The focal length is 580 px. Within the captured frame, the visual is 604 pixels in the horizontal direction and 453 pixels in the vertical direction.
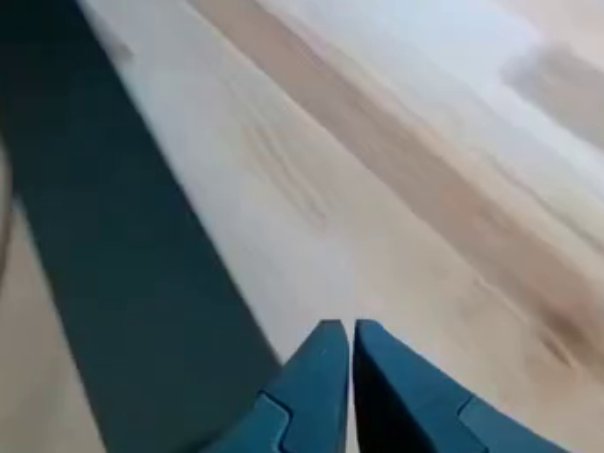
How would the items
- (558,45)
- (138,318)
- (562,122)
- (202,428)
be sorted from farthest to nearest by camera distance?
(558,45), (562,122), (138,318), (202,428)

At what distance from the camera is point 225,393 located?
0.660 feet

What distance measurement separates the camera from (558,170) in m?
0.26

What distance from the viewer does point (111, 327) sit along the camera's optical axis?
217 millimetres

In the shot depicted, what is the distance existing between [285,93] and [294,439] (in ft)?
0.79

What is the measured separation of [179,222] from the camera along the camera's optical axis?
244mm

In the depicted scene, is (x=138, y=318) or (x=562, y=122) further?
(x=562, y=122)

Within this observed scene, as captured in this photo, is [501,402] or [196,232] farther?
[196,232]

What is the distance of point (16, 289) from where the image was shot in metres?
0.23

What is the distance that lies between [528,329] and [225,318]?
11.4 centimetres

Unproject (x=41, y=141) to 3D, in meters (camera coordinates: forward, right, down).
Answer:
(0.272, -0.123, -0.040)

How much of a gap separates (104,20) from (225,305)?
0.628ft

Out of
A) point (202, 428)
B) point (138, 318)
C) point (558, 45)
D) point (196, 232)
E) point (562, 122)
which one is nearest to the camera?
point (202, 428)

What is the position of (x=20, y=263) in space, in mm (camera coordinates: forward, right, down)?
(235, -116, 15)

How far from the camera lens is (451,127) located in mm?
271

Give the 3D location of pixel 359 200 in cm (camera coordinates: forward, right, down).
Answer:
(24.9, 2.4, -1.1)

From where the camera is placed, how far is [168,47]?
0.31m

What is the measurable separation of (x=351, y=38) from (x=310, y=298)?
0.15m

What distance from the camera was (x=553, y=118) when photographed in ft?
0.90

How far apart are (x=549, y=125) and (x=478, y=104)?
3.4 cm

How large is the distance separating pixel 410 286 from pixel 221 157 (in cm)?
10.3

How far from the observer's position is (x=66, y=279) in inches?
9.06

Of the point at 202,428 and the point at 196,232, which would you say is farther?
the point at 196,232
